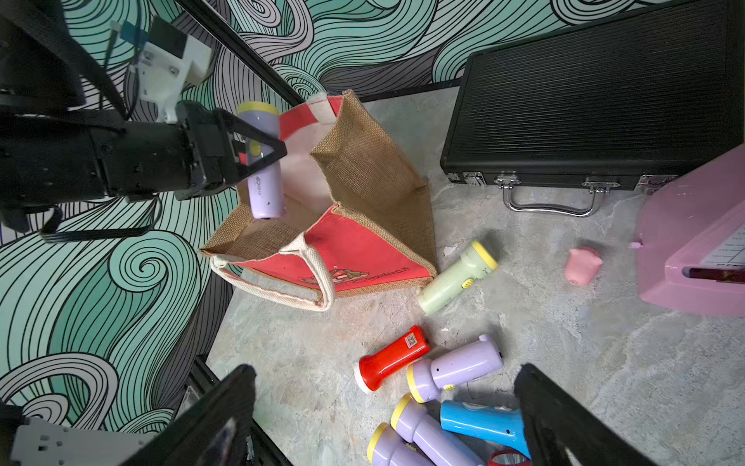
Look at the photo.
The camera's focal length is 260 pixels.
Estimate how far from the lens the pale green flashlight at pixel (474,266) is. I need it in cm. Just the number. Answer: 35.4
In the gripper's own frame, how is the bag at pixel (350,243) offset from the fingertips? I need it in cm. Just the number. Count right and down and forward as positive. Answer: -3.5, 6.2, 20.5
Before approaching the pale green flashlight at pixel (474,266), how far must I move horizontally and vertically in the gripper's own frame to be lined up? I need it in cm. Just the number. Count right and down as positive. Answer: 12.6, 11.0
